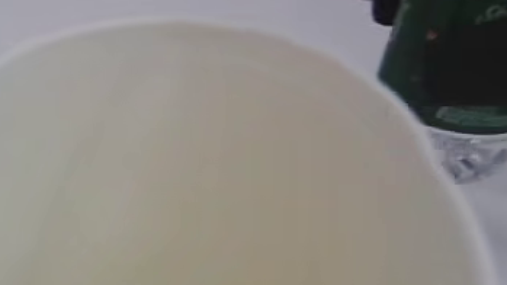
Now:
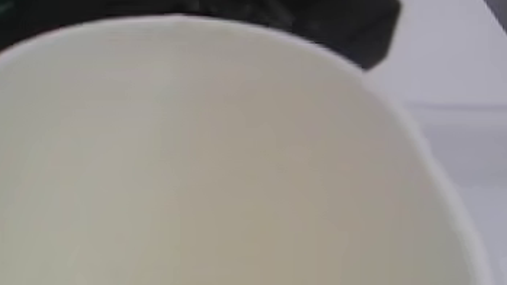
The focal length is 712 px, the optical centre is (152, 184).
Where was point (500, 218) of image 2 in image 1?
out of view
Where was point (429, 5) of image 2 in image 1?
out of view
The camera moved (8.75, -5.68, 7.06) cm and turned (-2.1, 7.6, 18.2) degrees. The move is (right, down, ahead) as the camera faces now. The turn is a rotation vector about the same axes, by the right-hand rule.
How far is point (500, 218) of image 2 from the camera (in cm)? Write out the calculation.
Same point in image 1: out of view, so can't triangulate
Depth ≈ 31.0 cm
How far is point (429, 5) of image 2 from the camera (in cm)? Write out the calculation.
Same point in image 1: out of view, so can't triangulate
Depth ≈ 50.4 cm
